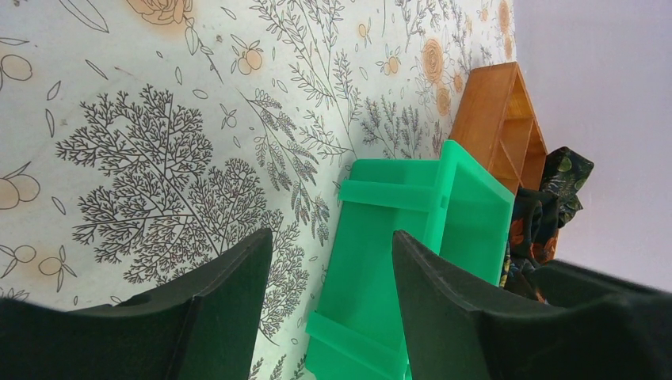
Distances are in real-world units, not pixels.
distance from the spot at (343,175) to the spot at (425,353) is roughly 0.154 meters
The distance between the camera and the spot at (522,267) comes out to 0.341 meters.
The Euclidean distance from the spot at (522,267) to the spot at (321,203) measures 0.238 meters.
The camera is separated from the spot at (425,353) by 0.098 meters.
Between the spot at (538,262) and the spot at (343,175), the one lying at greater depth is the spot at (538,262).
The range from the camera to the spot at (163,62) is 0.149 meters.
